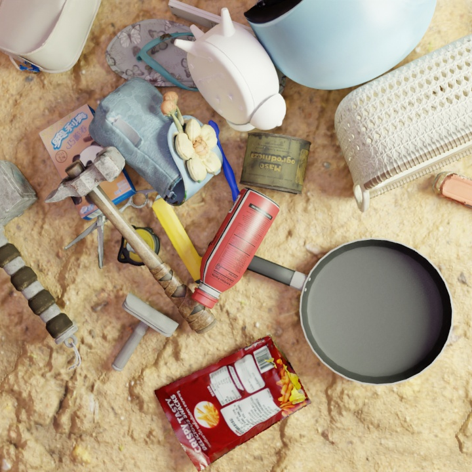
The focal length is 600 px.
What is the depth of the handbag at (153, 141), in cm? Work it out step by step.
Opposite edges: (106, 96), (199, 189)
True size across the line of sight ≈ 18.5 cm
Apparent size = √((199 - 106)² + (189 - 96)²) = 132 px
Distance = focal length · true size / apparent size = 600 · 18.5 / 132 = 84.1 cm
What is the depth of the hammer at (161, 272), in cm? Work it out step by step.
Opposite edges: (59, 185), (215, 322)
True size across the line of sight ≈ 29.8 cm
Apparent size = √((215 - 59)² + (322 - 185)²) = 208 px
Distance = focal length · true size / apparent size = 600 · 29.8 / 208 = 86.0 cm
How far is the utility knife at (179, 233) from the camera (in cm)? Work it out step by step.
Opposite edges: (155, 197), (200, 274)
True size across the line of sight ≈ 13.2 cm
Apparent size = √((200 - 155)² + (274 - 197)²) = 89 px
Distance = focal length · true size / apparent size = 600 · 13.2 / 89 = 89.0 cm
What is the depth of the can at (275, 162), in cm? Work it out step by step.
Opposite edges: (244, 156), (306, 167)
True size across the line of sight ≈ 8.9 cm
Apparent size = √((306 - 244)² + (167 - 156)²) = 63 px
Distance = focal length · true size / apparent size = 600 · 8.9 / 63 = 84.8 cm
